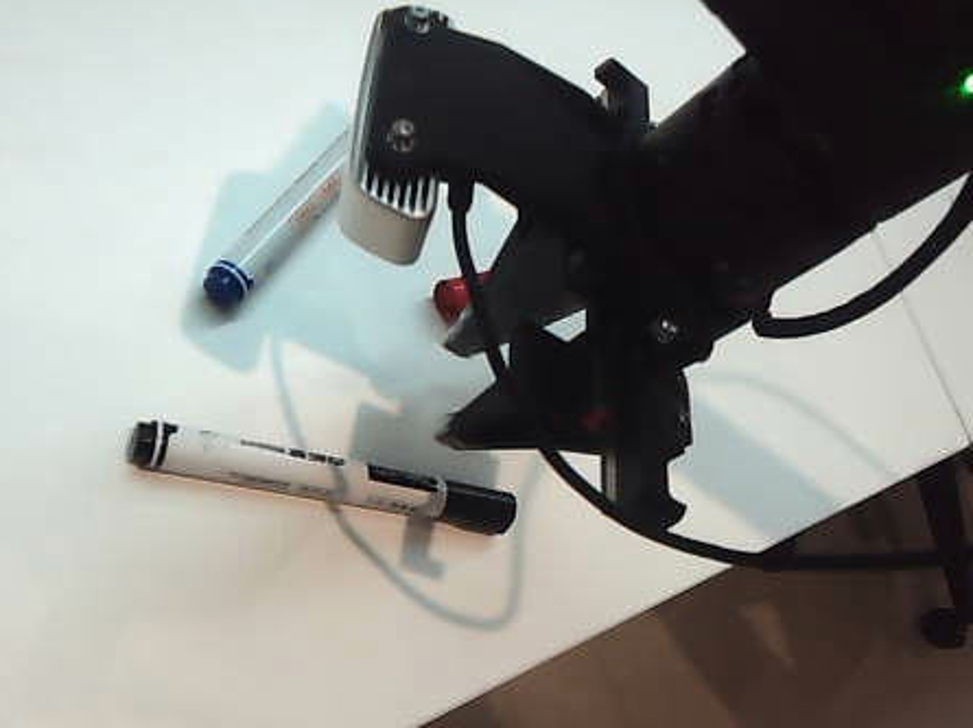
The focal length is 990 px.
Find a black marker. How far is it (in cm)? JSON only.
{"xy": [162, 449], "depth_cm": 32.4}
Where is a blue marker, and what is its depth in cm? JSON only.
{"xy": [274, 232], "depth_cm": 37.4}
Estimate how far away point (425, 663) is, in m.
0.362
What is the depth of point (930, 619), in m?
1.729
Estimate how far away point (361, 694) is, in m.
0.347
